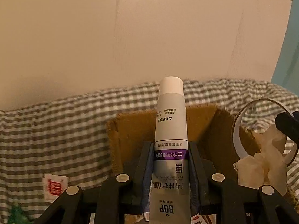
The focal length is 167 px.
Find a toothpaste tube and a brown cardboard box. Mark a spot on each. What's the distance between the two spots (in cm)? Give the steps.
Toothpaste tube: pixel (171, 143), depth ≈ 10.8 cm
Brown cardboard box: pixel (132, 132), depth ≈ 29.8 cm
Offset in the image plane ≈ 7.4 cm
Depth offset = 29.8 − 10.8 = 19.0 cm
Total distance = √(offset in the image plane² + depth offset²) = √(7.4² + 19.0²) = 20.4 cm
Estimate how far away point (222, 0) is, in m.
0.40
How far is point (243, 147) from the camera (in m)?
0.27
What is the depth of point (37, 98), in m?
0.34
